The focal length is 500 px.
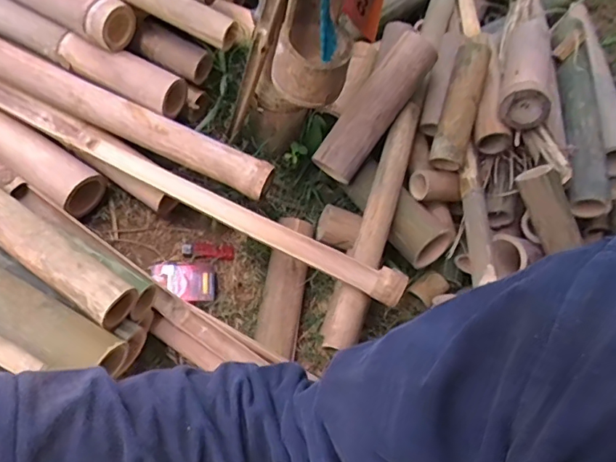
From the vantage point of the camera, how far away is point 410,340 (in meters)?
0.291

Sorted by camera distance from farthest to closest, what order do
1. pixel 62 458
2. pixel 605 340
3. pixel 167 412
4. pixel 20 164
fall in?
pixel 20 164
pixel 167 412
pixel 62 458
pixel 605 340

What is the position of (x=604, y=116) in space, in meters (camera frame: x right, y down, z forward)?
(0.510, -0.197, 0.879)

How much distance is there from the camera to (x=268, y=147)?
842 millimetres

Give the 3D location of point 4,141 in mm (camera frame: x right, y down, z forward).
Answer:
(-448, -133, 734)

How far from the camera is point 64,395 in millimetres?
300

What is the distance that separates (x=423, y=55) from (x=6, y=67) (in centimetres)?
64.8

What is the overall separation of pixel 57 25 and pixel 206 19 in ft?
0.809

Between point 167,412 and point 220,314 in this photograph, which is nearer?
point 167,412

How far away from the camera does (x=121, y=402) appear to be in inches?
12.28

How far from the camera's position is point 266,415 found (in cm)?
33.7

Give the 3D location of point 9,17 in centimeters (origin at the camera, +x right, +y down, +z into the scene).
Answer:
(-46.9, -33.5, 78.1)

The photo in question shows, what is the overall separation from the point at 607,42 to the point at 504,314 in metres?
1.202

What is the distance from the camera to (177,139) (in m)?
0.724

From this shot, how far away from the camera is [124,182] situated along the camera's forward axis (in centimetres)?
75.2

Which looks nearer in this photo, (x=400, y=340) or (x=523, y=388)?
(x=523, y=388)

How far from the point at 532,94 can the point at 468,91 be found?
3.84 inches

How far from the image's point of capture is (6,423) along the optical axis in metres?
0.273

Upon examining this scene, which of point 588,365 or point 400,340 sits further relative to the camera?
point 400,340

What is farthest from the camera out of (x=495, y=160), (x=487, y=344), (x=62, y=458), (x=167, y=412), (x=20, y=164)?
(x=495, y=160)

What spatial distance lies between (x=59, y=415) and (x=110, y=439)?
3.4 cm

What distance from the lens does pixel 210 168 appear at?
721 mm

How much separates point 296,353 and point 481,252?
12.51 inches
